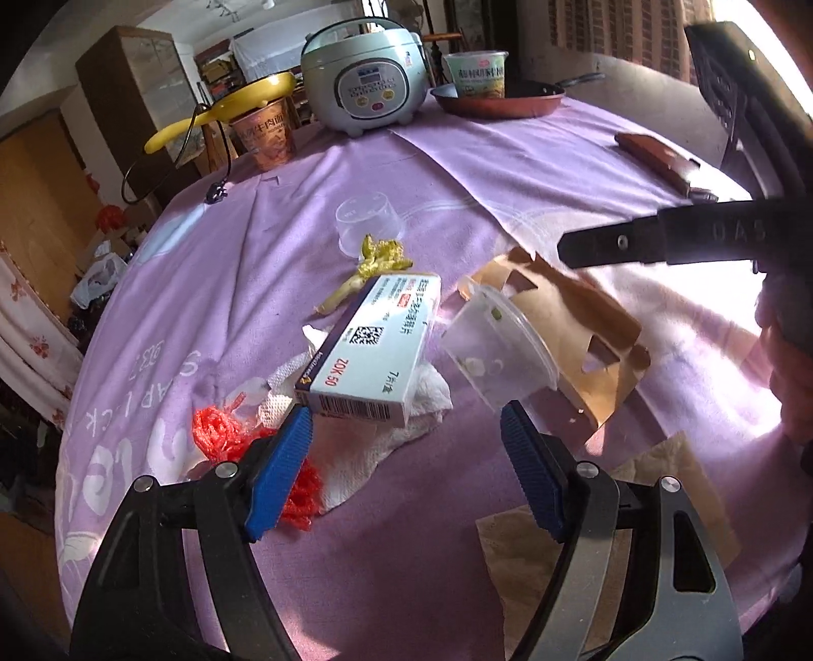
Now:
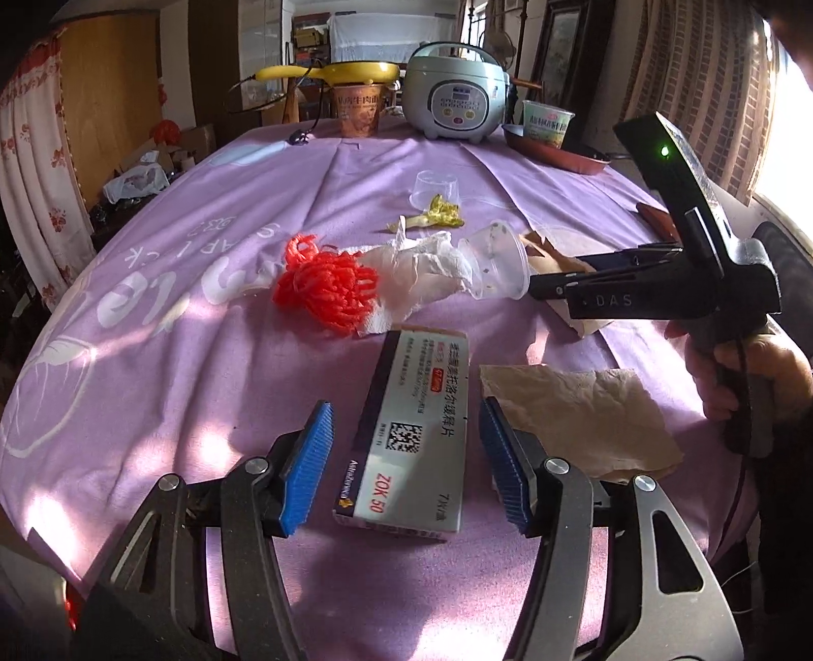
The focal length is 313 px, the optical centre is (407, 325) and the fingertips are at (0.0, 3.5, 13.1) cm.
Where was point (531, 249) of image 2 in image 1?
[517, 279]
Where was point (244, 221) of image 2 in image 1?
[171, 346]
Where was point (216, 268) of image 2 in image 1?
[156, 437]
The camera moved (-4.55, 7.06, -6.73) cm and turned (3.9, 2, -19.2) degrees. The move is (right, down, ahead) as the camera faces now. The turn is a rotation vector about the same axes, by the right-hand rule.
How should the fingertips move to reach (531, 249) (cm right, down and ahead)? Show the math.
Match in image 1: (517, 279)
Lens distortion: small
With the camera's turn undone = (517, 279) rotated by (-3.9, -2, 19.2) degrees = (510, 337)
Parallax in y = 337 - 249 = 88 px
Pixels from centre = 337 - 325 = 12 px
Depth = (focal length * move down - pixels from centre * move ahead) / parallax = (313 * 7.06 - 12 * (-6.73)) / 88 = (2209.78 - (-80.76)) / 88 = 2290.54 / 88 = 26.0 cm
Right of the camera ~ 11.2 cm
Down from the camera ~ -6.8 cm
Offset = (right, down, depth) - fingertips = (11.2, -6.8, 26.0) - (0.0, 3.5, 13.1) = (11.2, -10.3, 12.9) cm
Between the fingers? no
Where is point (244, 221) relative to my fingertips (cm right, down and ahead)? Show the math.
Match in image 1: (171, 346)
Lens distortion: too large to triangulate
Estimated depth ~ 28.0 cm
Right of the camera ~ -16.9 cm
Down from the camera ~ -10.8 cm
Offset = (right, down, depth) - fingertips = (-16.9, -10.8, 28.0) - (0.0, 3.5, 13.1) = (-16.9, -14.3, 14.9) cm
Between the fingers? no
